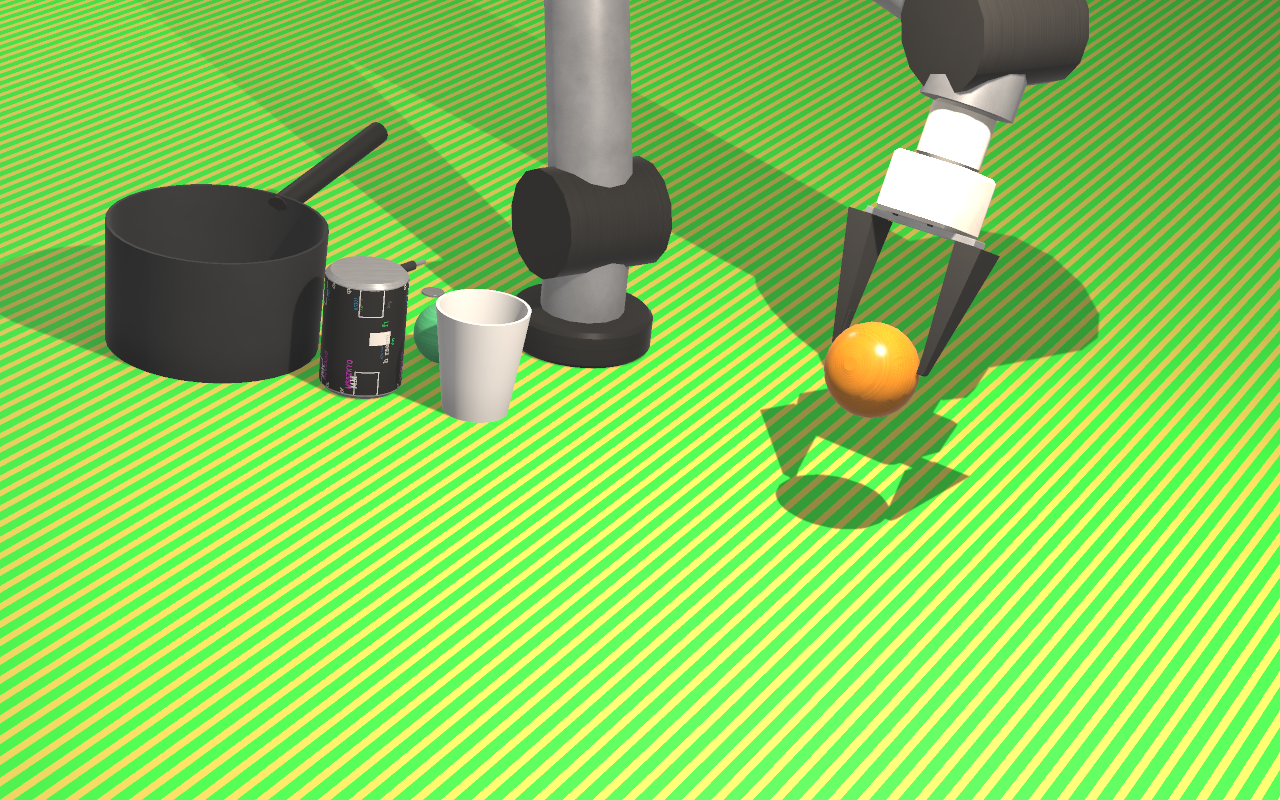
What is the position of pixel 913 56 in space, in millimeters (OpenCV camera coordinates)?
(222, -278, 2274)

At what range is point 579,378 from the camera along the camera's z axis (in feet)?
8.474

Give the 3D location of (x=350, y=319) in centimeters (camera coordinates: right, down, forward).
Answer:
(-25.3, -7.0, 245.7)

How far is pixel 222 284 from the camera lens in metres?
2.449

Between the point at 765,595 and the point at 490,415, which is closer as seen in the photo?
the point at 765,595

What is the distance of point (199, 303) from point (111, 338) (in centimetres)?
11.7

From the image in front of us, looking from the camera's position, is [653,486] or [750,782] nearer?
[750,782]

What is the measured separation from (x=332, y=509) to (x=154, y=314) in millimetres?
302

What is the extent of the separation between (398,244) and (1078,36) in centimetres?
84.8

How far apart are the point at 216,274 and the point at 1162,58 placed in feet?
5.678

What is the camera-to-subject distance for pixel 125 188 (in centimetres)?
290.9

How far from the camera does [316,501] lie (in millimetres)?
2298

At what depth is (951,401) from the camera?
8.610 feet

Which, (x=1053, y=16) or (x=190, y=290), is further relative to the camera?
(x=190, y=290)

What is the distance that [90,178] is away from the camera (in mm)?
2925

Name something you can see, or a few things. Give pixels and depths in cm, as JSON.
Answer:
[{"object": "cup", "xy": [479, 351], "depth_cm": 243.3}]

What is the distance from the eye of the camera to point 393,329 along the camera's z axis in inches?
97.38

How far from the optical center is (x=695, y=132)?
10.727 feet
